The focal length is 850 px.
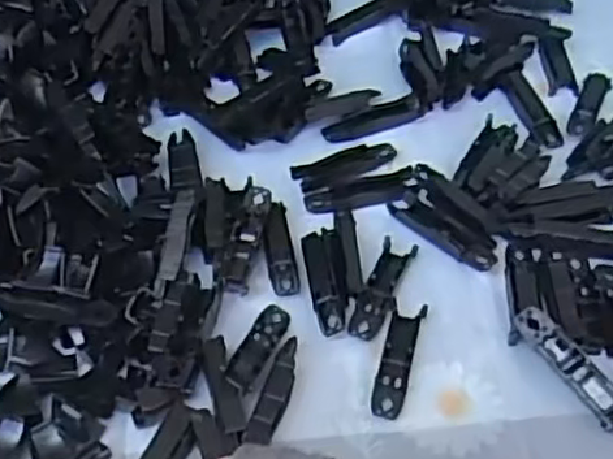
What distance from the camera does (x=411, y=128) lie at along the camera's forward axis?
1.727 feet

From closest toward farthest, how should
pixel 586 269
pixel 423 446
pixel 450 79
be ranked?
pixel 423 446, pixel 586 269, pixel 450 79

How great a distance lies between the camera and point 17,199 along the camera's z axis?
1.485 ft

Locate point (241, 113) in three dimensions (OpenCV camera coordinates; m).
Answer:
(-0.039, -0.069, 0.507)

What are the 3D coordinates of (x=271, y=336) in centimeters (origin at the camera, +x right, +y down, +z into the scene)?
(-1.7, 5.2, 41.5)

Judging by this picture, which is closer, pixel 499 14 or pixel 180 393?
pixel 180 393

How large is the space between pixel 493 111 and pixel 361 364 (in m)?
0.21

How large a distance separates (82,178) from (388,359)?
19.2cm

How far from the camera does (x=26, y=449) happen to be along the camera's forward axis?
377 millimetres

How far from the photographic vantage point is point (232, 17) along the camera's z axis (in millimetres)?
560

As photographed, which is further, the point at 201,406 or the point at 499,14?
the point at 499,14

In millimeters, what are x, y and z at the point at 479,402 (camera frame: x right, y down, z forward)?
(80, 80, 403)

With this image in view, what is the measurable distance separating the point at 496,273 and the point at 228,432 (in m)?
0.17

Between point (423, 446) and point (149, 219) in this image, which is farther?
point (149, 219)

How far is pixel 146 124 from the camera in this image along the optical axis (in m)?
0.53

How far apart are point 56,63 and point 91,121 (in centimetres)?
6.0

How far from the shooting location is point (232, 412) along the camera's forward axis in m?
0.39

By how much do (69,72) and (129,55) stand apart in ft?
0.13

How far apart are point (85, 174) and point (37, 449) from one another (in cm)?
15.6

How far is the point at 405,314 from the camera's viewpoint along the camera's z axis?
1.423 feet

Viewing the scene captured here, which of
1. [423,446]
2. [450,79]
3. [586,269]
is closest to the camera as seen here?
[423,446]

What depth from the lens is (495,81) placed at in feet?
1.83

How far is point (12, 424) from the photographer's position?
383 mm
